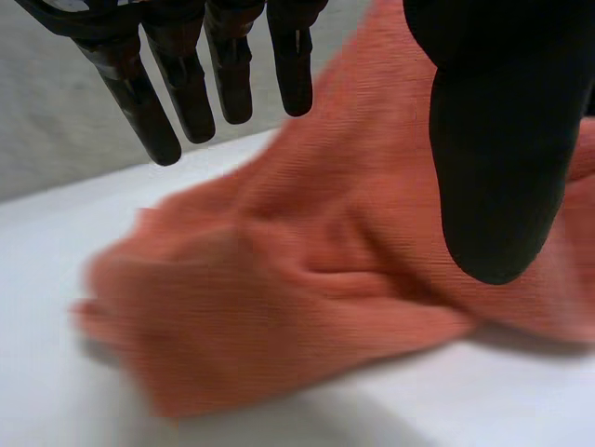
If I'm looking through this camera, how far away is the spot at pixel (62, 82)? Tell me briefly. From the lens, the spot at pixel (62, 82) is about 59.1 centimeters away.
If I'm looking through this camera, how far away is the spot at pixel (75, 92)? Tell me briefly. From the lens, the spot at pixel (75, 92) is about 60.5 centimeters away.
If I'm looking through this camera, how far away is the spot at pixel (93, 198)? Tell me briefly. From the lens, the spot at pixel (93, 198) is about 51.6 centimeters away.
If I'm looking through this camera, how far away is the spot at pixel (72, 127)? Tell me briefly. From the lens, the spot at pixel (72, 127) is about 61.4 centimeters away.
If I'm looking through this camera, how far away is the spot at pixel (84, 87)? Tell me briefly. From the lens, the spot at pixel (84, 87) is about 61.1 centimeters away.
If I'm looking through this camera, how far away is the spot at pixel (188, 142)? Tell me briefly. From the lens, the spot at pixel (188, 142) is about 74.4 centimeters away.
